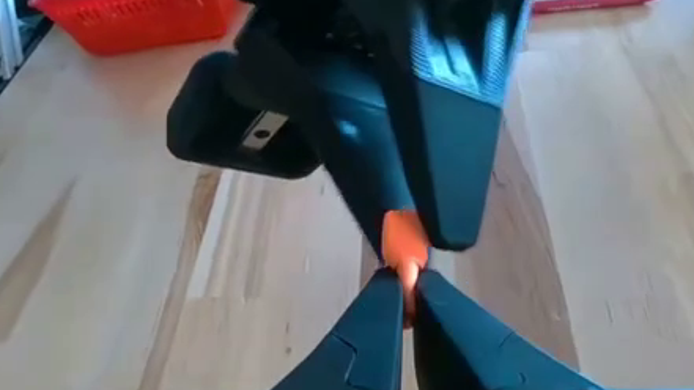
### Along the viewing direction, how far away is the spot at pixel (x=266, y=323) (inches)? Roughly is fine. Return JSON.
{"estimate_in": 9}

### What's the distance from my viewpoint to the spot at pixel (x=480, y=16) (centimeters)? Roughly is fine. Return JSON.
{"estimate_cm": 12}

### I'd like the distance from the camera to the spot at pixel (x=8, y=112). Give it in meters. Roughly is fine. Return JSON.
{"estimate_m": 0.40}

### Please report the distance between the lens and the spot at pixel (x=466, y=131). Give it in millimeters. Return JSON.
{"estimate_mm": 113}

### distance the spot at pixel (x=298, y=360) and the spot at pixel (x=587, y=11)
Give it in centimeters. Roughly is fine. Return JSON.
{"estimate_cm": 28}

